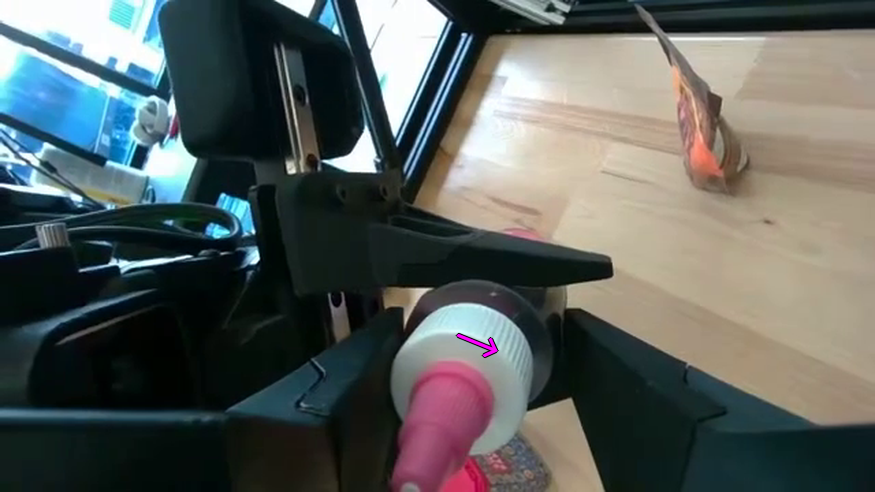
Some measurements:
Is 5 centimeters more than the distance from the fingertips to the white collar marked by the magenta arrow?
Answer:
Yes
